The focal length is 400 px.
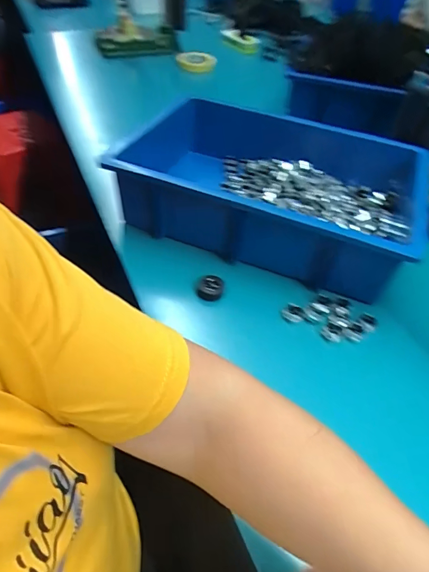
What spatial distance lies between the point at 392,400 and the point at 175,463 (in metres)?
0.335

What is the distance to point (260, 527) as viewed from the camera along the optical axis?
263 millimetres

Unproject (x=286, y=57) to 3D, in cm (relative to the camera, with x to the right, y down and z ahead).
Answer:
(26.1, -83.3, 148.0)

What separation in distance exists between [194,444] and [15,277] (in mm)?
149

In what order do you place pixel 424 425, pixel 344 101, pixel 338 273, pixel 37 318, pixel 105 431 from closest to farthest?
pixel 37 318, pixel 105 431, pixel 424 425, pixel 338 273, pixel 344 101

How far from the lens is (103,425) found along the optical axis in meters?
0.236

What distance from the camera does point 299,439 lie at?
0.255 meters

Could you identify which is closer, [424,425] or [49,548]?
[49,548]

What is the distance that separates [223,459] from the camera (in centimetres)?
25.5

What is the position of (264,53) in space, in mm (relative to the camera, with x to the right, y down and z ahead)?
(184, -861, 1500)

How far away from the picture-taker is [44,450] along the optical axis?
0.211 metres

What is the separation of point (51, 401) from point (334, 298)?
0.417 m

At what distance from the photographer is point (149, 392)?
23.2cm

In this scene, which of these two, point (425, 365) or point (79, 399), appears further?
point (425, 365)

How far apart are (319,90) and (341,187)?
0.449m

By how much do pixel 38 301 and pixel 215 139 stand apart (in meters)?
0.749

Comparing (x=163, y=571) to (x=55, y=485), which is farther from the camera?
(x=163, y=571)

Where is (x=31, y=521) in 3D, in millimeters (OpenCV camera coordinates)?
(-90, 116, 197)

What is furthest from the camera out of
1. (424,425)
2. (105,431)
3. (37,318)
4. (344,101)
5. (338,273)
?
(344,101)

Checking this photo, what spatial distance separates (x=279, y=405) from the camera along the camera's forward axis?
269 mm

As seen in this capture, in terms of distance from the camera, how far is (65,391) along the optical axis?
213mm

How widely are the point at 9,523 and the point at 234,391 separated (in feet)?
0.469

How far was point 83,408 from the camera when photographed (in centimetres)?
21.9
